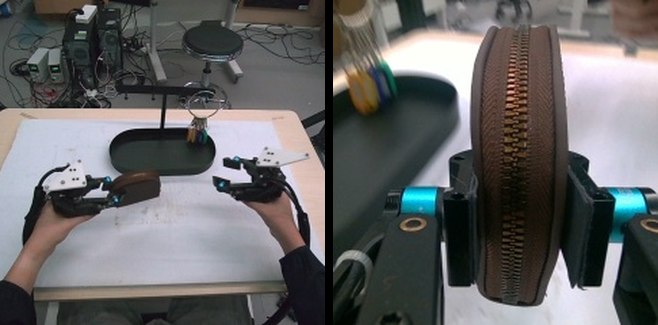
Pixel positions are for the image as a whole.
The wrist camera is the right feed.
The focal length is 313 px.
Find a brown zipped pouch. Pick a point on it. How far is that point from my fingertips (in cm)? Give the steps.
Where the fingertips would meet: pixel (515, 193), depth ≈ 11.4 cm
Brown zipped pouch: pixel (516, 157), depth ≈ 8.1 cm
Ahead = object depth − fingertip depth = 8.1 − 11.4 = -3.3 cm
Right of the fingertips ≈ -0.2 cm
Down from the fingertips ≈ -1.1 cm
Distance = √(ahead² + right² + down²) = √((-3.3)² + (-0.2)² + (-1.1)²) = 3.5 cm
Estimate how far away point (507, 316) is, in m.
0.187
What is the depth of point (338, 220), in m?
0.249
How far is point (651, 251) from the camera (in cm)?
6.3
